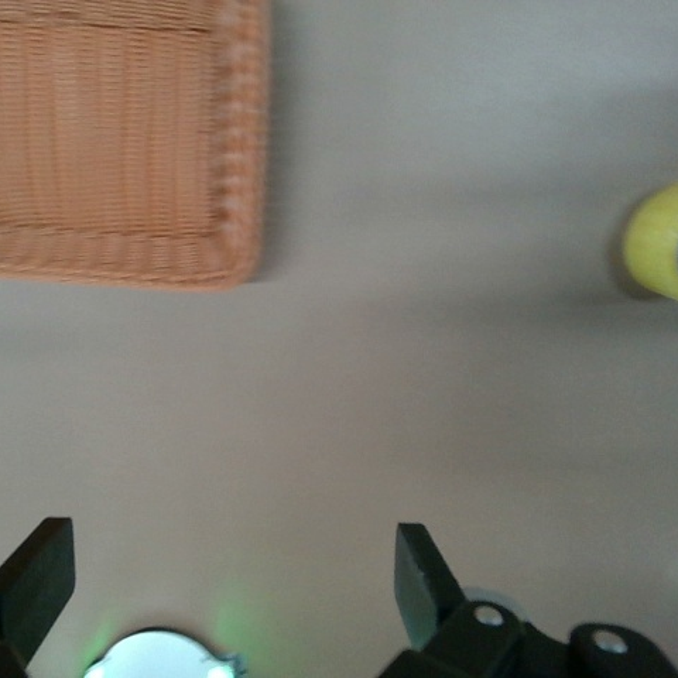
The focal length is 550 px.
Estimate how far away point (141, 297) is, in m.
0.54
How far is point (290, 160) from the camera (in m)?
0.49
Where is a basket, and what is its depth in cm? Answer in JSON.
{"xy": [65, 140], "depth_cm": 48.9}
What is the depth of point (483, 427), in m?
0.58
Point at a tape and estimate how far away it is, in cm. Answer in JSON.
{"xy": [663, 225], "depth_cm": 47.3}
